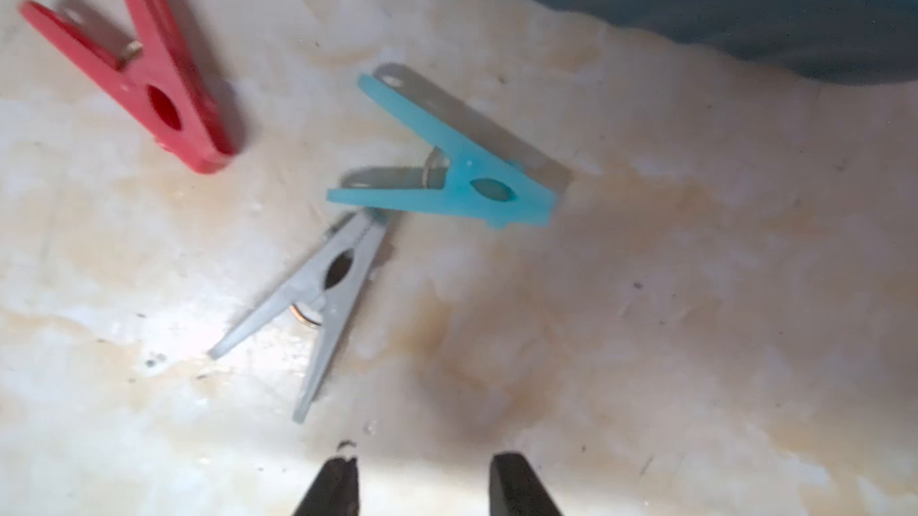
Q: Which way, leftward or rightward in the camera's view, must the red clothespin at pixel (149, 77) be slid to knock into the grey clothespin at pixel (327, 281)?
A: rightward
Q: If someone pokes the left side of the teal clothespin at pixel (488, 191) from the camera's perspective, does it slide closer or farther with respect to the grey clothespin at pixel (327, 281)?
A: farther
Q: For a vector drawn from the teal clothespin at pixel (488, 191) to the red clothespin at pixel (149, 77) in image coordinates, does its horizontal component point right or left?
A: left
